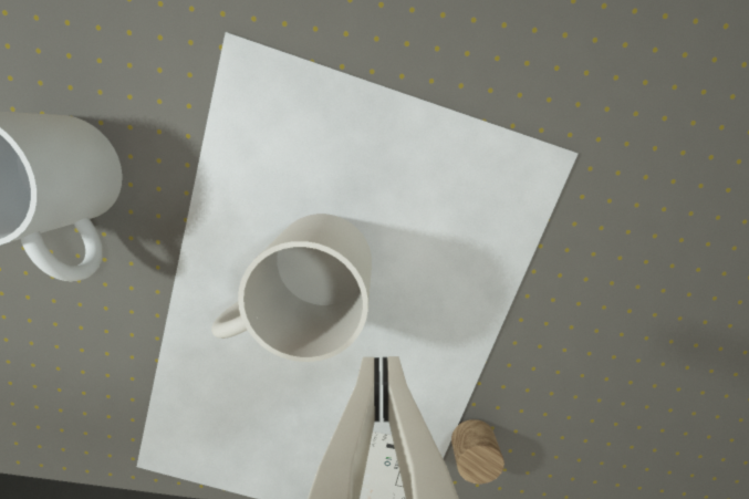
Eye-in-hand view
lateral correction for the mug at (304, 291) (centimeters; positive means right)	-5.7
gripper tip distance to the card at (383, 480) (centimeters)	24.2
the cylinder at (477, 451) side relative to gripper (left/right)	right
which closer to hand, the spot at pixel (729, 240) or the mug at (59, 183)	mug at (59, 183)
